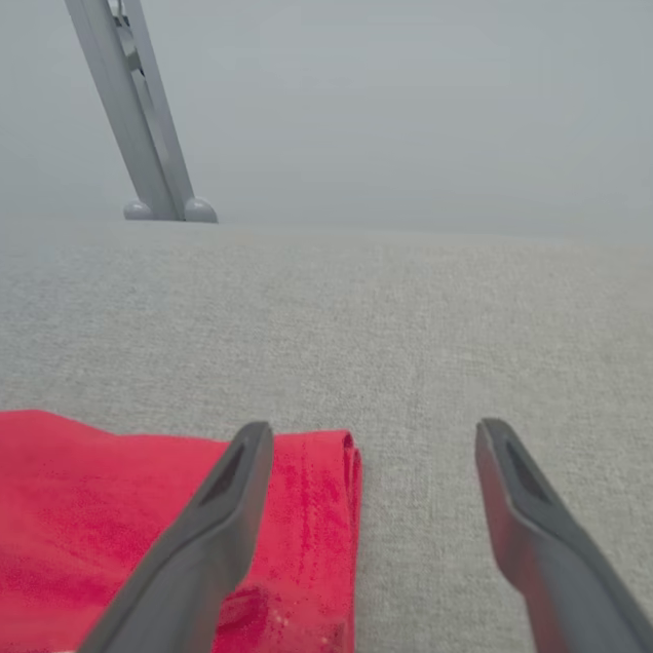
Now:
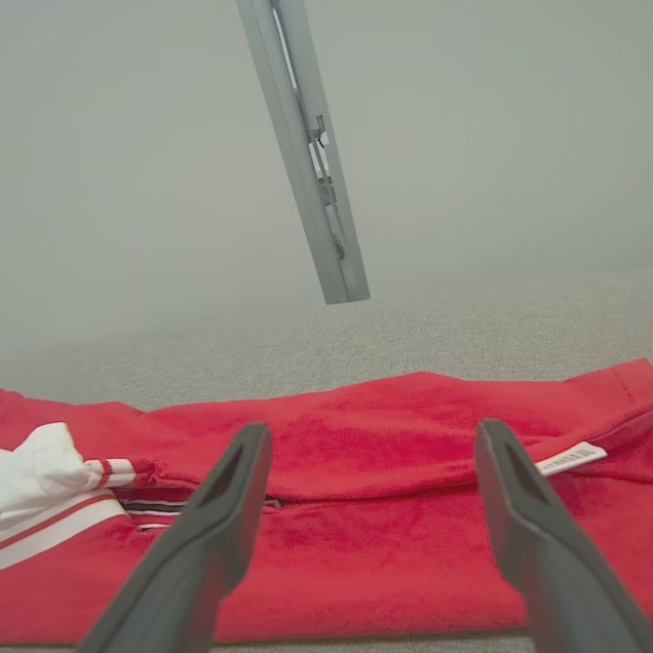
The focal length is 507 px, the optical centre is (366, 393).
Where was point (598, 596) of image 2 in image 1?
on the gripper
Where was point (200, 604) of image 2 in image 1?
on the gripper
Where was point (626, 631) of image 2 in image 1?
on the gripper
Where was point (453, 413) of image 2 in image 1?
[52, 495]
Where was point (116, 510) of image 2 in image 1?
out of view
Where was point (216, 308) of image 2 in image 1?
[1, 186]
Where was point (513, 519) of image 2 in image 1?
on the gripper
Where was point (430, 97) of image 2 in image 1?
out of view
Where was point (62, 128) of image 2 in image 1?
out of view
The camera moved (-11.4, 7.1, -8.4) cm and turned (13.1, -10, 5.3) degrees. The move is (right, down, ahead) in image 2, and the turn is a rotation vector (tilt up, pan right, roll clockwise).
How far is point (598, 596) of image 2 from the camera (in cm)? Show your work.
Match in image 1: it moves with the camera, so can't triangulate
Depth by eye ≈ 6.7 cm
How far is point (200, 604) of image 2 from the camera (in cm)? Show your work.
Match in image 1: it moves with the camera, so can't triangulate
Depth by eye ≈ 7.0 cm
